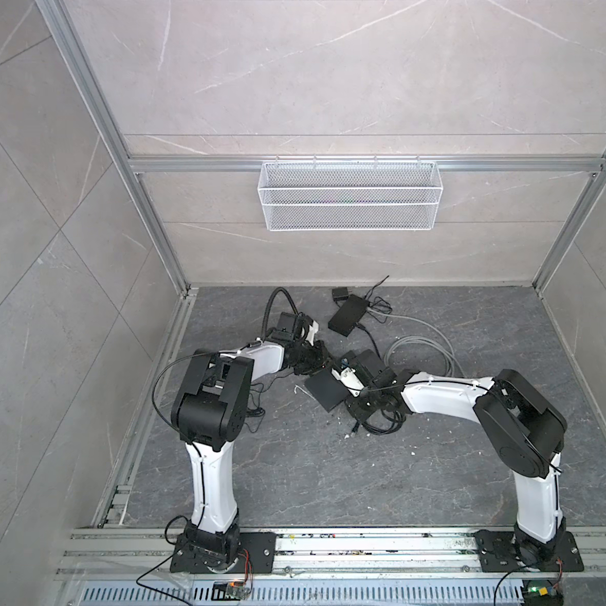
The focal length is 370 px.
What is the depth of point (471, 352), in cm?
106.9
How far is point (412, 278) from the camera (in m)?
1.26
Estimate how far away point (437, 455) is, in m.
0.88
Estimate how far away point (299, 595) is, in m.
0.71
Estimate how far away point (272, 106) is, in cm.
85.2
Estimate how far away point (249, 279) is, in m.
1.26
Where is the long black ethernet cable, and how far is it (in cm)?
(357, 324), 112.4 cm
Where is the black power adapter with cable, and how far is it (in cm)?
(340, 294), 120.0 cm
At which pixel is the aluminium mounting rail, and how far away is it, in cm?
(88, 553), 75.7 cm
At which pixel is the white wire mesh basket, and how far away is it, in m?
(289, 202), 0.959 m
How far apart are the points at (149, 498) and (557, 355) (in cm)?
110.3
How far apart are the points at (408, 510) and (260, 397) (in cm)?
44.5
